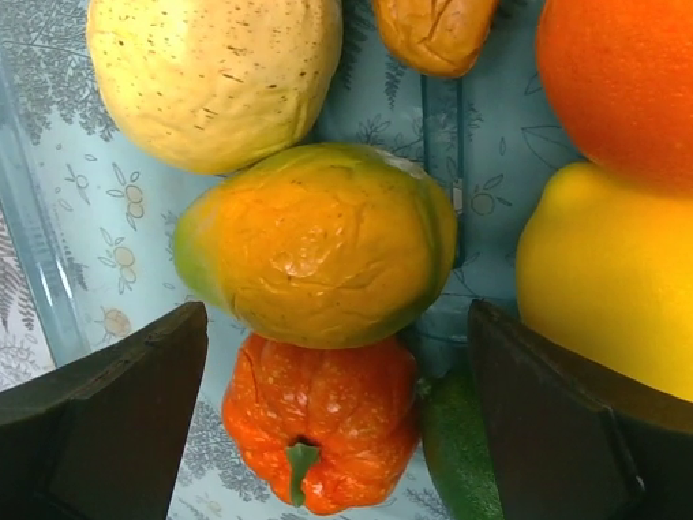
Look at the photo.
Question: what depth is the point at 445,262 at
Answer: about 15.6 centimetres

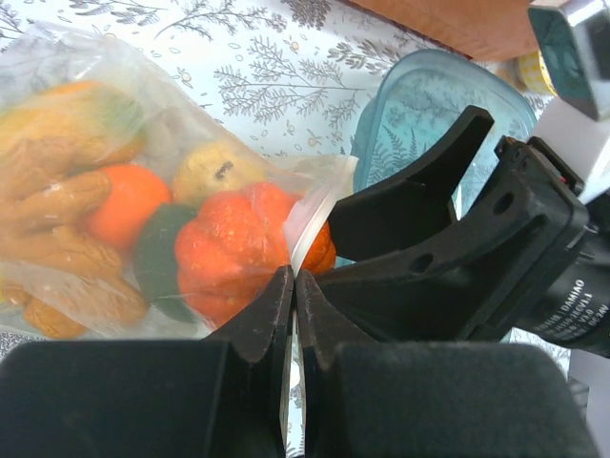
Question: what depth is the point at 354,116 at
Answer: about 41.3 centimetres

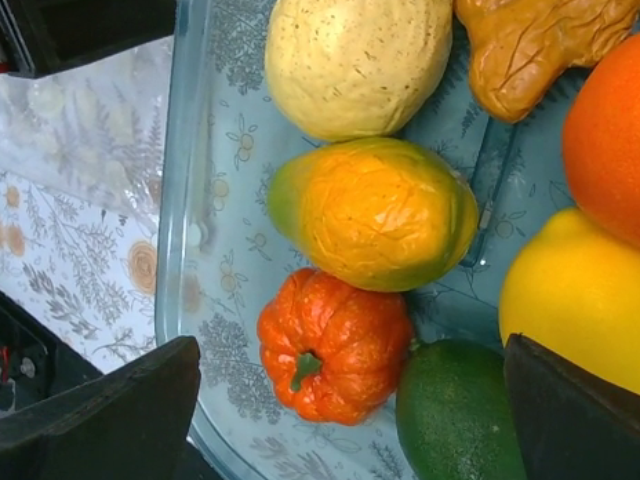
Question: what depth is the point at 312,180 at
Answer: about 22.4 centimetres

